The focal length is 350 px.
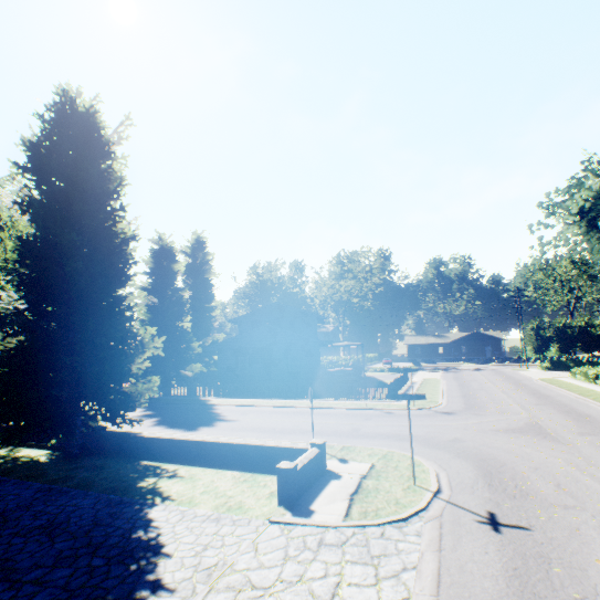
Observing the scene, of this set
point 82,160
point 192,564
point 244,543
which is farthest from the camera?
point 82,160

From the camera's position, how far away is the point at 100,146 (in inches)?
621

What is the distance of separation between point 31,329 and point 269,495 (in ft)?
35.2

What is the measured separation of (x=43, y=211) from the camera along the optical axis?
47.9 feet

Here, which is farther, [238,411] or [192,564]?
[238,411]

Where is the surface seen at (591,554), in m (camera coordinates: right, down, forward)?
(5.39, 4.71, 6.60)

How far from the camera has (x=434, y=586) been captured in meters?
5.81

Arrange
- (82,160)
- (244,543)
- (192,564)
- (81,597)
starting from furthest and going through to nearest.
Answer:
(82,160) → (244,543) → (192,564) → (81,597)

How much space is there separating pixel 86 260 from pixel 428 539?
589 inches

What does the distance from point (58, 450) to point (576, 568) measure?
1797 cm

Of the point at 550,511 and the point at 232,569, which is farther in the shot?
the point at 550,511

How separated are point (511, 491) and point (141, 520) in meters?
9.54

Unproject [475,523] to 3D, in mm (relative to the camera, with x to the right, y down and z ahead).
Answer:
(3878, 4947, 7856)

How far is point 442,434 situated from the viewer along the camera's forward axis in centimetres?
1566

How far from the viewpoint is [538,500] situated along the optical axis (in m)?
8.96

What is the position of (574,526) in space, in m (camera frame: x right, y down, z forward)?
(5.84, 4.84, 7.60)

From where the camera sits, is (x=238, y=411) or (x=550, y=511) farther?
(x=238, y=411)

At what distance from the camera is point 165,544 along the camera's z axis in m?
7.43

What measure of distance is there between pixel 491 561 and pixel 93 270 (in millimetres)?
15774

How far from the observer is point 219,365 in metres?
35.2

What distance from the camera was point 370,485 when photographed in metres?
9.96

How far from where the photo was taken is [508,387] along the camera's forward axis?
3159 centimetres

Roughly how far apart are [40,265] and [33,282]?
2.59 ft
